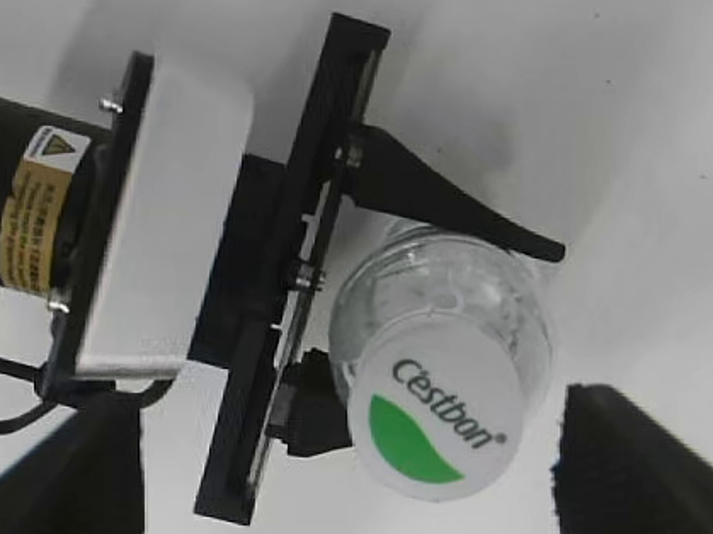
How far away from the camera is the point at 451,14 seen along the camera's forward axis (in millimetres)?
337

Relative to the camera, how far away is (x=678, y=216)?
1.079ft

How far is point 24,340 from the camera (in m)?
0.37

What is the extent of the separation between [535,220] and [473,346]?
18.5 centimetres

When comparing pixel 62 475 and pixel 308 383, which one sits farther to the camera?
pixel 308 383

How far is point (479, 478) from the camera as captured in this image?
15.9 centimetres

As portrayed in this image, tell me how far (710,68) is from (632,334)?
107 millimetres

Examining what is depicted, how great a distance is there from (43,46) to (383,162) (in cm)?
18.3

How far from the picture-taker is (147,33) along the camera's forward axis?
1.163 feet

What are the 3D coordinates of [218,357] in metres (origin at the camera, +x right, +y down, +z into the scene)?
(-0.043, 0.029, 0.263)

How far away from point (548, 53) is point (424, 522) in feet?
0.65

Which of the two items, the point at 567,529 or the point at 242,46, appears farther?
the point at 242,46

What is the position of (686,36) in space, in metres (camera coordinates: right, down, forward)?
(0.128, -0.089, 0.325)

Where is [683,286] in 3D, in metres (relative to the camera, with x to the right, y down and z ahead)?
(0.129, 0.008, 0.330)

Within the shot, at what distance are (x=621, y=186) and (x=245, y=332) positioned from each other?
0.547 ft

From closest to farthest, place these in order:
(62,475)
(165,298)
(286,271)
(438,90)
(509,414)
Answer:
1. (62,475)
2. (509,414)
3. (165,298)
4. (286,271)
5. (438,90)

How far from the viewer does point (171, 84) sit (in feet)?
0.60

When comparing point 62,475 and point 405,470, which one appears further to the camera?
point 405,470

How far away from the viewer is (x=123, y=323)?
0.19 m

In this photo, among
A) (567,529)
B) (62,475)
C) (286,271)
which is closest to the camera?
(62,475)

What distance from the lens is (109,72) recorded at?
0.36 meters

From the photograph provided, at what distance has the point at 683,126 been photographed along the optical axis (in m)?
0.33

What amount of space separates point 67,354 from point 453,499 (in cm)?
9.2
